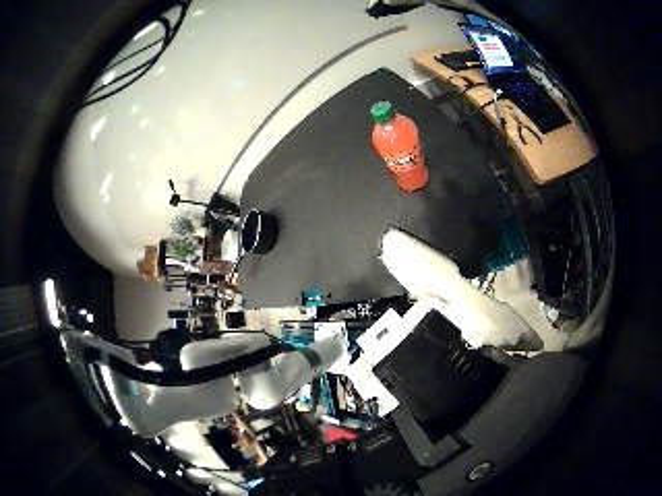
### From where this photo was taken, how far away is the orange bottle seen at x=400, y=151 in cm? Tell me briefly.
Roughly 20.3 cm.

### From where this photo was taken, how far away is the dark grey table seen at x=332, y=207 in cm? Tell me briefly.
Roughly 48.1 cm.

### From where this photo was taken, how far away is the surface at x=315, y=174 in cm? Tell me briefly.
Roughly 55.7 cm.

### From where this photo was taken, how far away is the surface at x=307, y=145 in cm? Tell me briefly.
Roughly 62.9 cm.

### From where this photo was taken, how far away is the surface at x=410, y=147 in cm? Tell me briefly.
Roughly 19.5 cm.

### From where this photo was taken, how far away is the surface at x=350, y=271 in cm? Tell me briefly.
Roughly 40.7 cm.

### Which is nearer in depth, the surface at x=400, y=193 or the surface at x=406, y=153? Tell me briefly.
The surface at x=406, y=153, it seems.

